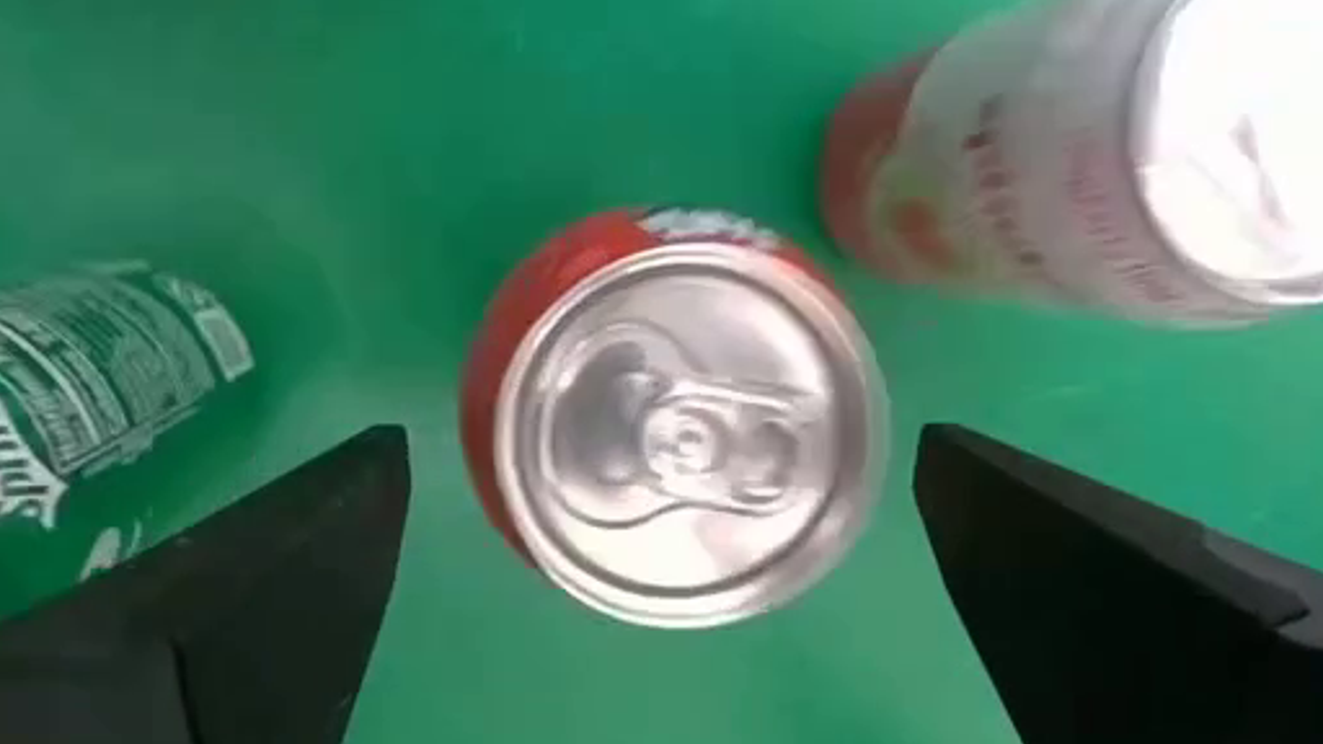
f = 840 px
Taking x to grow rightward, would the offset dx = x_centre - x_object for the pale can @ 1151,138 be negative or positive? -> negative
Would shifting the pale can @ 1151,138 a little to the right in the picture bring it closer to the red can @ 673,417 there? -> no
Going from the top of the image toward the bottom, which do you get to later: the pale can @ 1151,138 or the red can @ 673,417? -> the red can
